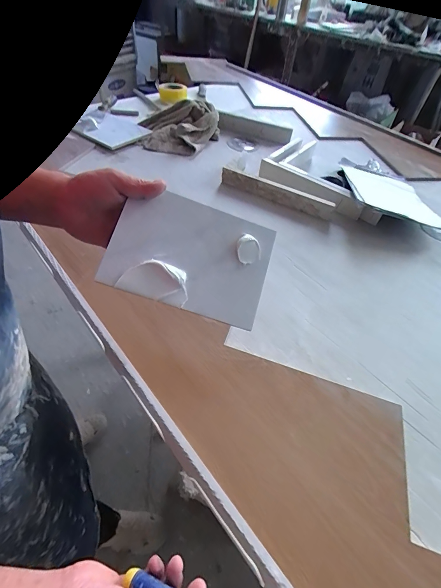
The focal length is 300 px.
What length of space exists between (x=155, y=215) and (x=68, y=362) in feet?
4.415

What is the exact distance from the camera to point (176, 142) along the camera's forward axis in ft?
3.183

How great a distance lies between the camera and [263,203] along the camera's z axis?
2.638ft

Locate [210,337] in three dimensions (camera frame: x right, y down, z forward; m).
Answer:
(-0.016, 0.073, 0.508)

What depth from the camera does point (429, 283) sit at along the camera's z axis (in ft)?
2.127

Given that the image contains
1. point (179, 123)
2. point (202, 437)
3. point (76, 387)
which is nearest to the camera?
point (202, 437)

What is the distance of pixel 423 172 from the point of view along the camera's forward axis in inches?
38.39

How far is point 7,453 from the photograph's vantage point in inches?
17.46

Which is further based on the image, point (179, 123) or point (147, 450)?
point (147, 450)

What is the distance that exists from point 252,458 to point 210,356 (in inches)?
6.10

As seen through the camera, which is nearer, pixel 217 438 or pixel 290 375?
pixel 217 438

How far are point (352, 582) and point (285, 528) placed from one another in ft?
0.263

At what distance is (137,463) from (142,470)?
0.033 meters

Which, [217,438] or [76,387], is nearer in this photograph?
[217,438]

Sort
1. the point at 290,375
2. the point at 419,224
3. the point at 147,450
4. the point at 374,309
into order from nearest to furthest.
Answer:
the point at 290,375 < the point at 374,309 < the point at 419,224 < the point at 147,450

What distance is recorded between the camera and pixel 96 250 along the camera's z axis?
60.6cm

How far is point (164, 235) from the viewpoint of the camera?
363 millimetres

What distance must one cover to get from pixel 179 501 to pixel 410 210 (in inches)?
48.93

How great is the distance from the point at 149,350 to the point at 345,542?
353mm

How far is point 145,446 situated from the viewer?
1218 millimetres

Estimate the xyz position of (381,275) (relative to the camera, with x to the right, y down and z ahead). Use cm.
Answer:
(35.1, -4.0, 66.5)

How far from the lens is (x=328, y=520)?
0.358 m

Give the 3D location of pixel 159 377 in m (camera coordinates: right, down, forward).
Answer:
(-0.093, 0.128, 0.465)
